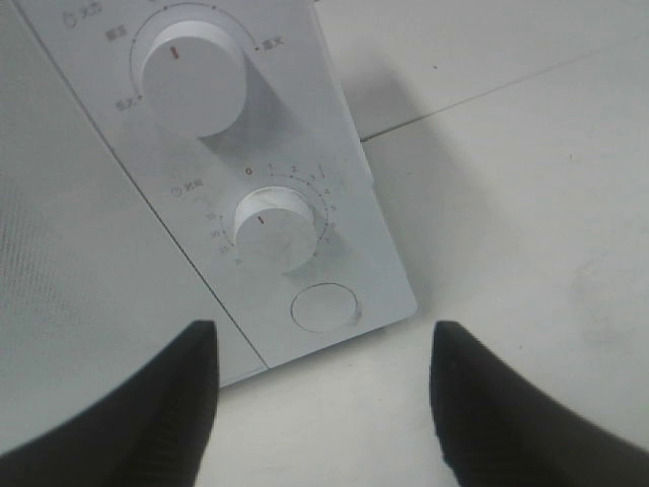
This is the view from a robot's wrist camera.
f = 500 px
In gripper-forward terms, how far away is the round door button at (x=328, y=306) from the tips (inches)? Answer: 5.2 inches
